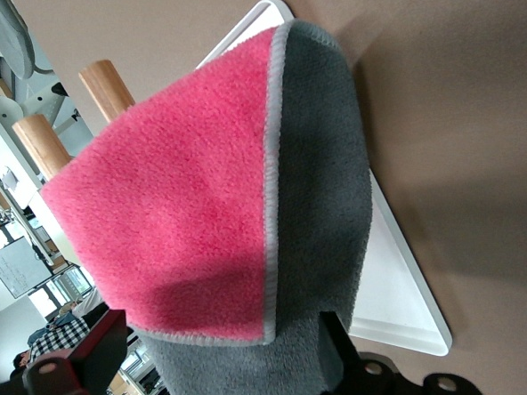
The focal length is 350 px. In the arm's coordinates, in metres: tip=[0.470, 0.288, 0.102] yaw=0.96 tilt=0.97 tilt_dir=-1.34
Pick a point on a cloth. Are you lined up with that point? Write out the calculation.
Cloth: pixel (189, 212)
Spot straight below the gripper: (223, 319)
Error right in the picture ≈ -0.024 m
Error up in the picture ≈ 0.052 m
Picture right, in the arm's axes = (cos(yaw), sin(yaw)) = (cos(0.96), sin(0.96)) = (0.574, 0.819)
Picture up, in the arm's axes = (-sin(yaw), cos(yaw)) = (-0.819, 0.574)
Move = error right · picture right + error up · picture up = -0.024 · (0.574, 0.819) + 0.052 · (-0.819, 0.574) = (-0.056, 0.010) m
Goal = tip + move = (0.470, 0.288) + (-0.056, 0.010) = (0.414, 0.298) m
Distance to move = √((-0.056)² + 0.010²) = 0.057 m
Lined up (within 0.02 m)? 0.057 ≥ 0.02, so no
